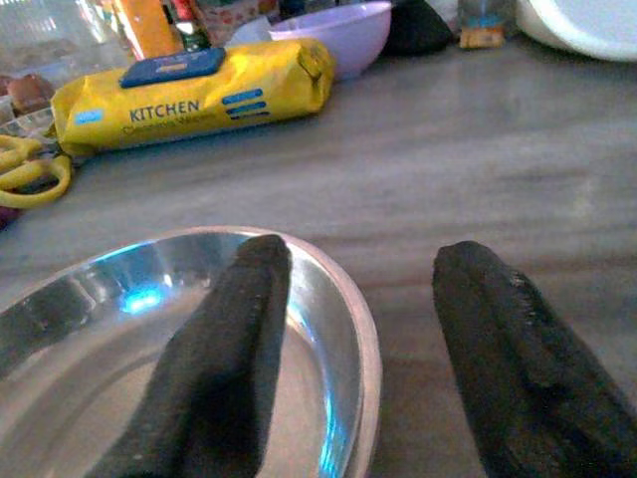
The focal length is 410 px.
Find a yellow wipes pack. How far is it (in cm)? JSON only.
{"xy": [195, 95], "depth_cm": 32.7}
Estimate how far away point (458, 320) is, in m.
0.08
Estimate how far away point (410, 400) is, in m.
0.13
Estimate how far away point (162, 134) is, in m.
0.35
